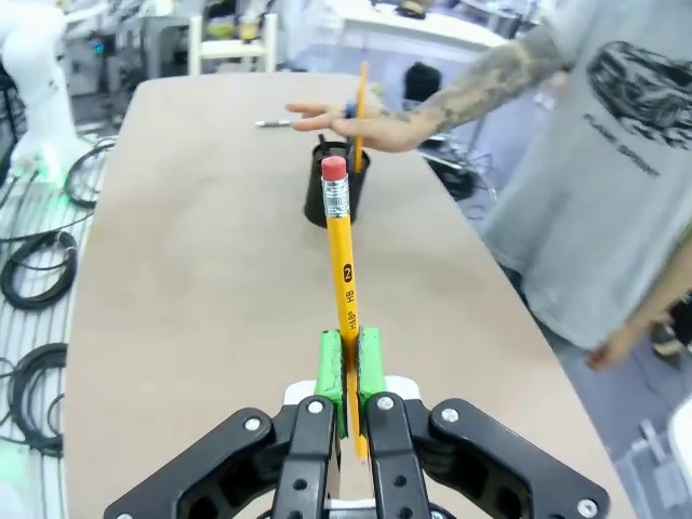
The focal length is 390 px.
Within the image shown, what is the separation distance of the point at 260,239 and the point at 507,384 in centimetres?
36.9

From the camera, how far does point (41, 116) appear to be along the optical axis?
617 mm

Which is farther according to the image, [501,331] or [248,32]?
[248,32]

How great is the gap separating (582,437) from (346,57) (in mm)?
4163

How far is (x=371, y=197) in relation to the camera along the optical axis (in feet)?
2.053

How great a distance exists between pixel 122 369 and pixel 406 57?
466.3 cm

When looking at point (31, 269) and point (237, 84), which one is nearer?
point (31, 269)

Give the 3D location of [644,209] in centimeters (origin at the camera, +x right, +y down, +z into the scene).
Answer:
(43.8, -8.6, 45.4)

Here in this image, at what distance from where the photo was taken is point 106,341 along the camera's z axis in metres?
0.376

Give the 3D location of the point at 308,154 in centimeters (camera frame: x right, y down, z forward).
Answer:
(-6.9, -20.5, 68.6)

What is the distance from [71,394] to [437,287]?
1.528ft

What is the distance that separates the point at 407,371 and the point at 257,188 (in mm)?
358

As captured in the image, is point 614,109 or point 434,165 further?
point 434,165

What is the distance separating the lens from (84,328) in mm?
379

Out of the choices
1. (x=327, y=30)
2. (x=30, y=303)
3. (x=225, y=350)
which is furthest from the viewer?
(x=327, y=30)

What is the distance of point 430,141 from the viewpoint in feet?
8.435

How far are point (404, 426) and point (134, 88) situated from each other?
2686 millimetres

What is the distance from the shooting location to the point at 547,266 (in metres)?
0.637

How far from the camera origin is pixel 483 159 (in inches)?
107.65

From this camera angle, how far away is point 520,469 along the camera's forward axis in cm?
7.3

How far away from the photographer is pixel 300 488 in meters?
0.077

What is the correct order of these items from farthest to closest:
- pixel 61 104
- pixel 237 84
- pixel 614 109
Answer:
pixel 237 84 → pixel 61 104 → pixel 614 109

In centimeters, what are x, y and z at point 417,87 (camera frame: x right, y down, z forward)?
(55.0, -139.6, 278.5)
